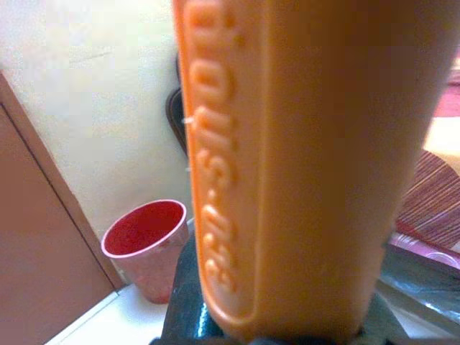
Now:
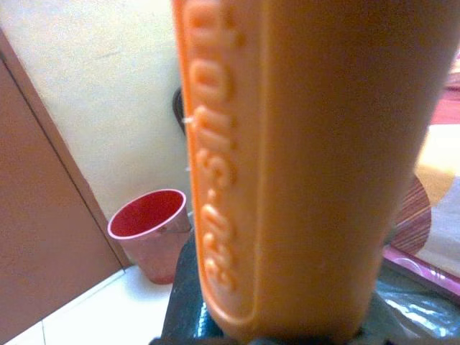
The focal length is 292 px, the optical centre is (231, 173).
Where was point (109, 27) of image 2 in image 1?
[98, 25]
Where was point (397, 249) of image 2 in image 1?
[429, 244]
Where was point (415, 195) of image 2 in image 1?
[451, 187]
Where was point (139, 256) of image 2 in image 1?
[137, 276]
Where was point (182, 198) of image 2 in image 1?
[182, 209]
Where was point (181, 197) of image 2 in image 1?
[181, 208]
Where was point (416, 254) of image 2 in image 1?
[452, 248]
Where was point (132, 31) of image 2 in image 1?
[122, 30]
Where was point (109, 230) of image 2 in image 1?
[103, 248]
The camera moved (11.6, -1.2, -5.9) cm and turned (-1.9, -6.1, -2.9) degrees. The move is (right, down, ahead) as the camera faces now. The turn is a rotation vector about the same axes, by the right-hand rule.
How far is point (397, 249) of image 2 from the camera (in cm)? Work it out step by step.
Match in image 1: (429, 244)
Lens distortion: small
Without the rotation = (429, 244) rotated by (1.9, 6.1, 2.9) degrees = (472, 251)
Shift in x = 472 - 397 = 75 px
Pixels from centre = 472 - 231 = 241 px
Depth = (focal length · move right - pixels from centre · move ahead) / shift = (292 · 11.6 - 241 · (-5.9)) / 75 = (3387.2 - (-1421.9)) / 75 = 4809.1 / 75 = 64.1 cm
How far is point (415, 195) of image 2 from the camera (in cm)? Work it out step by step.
Match in image 1: (451, 187)
Lens distortion: small
Without the rotation = (451, 187) rotated by (1.9, 6.1, 2.9) degrees = (503, 191)
Shift in x = 503 - 415 = 88 px
Pixels from centre = 503 - 231 = 272 px
Depth = (focal length · move right - pixels from centre · move ahead) / shift = (292 · 11.6 - 272 · (-5.9)) / 88 = (3387.2 - (-1604.8)) / 88 = 4992 / 88 = 56.7 cm
